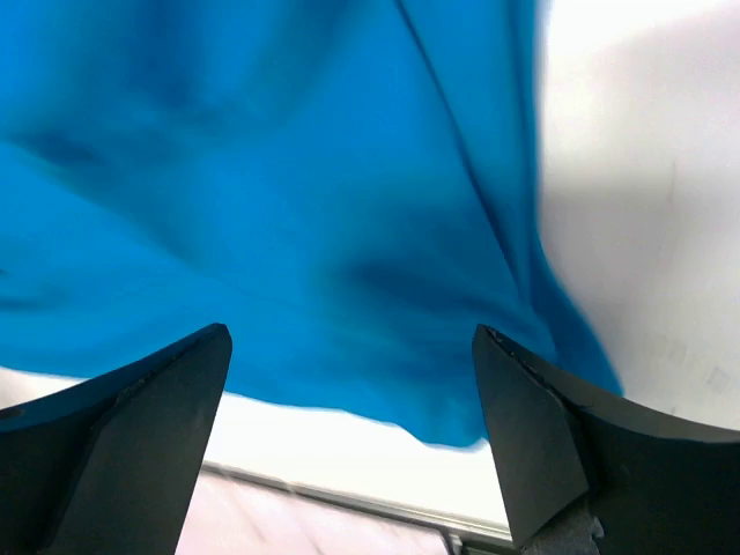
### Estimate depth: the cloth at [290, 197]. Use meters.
0.198 meters

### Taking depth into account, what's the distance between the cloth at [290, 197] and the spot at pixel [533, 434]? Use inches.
5.6 inches

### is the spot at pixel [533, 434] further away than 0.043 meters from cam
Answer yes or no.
Yes

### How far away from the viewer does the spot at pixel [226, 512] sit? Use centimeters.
40.8 centimeters

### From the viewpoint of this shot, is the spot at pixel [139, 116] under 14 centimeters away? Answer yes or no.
No

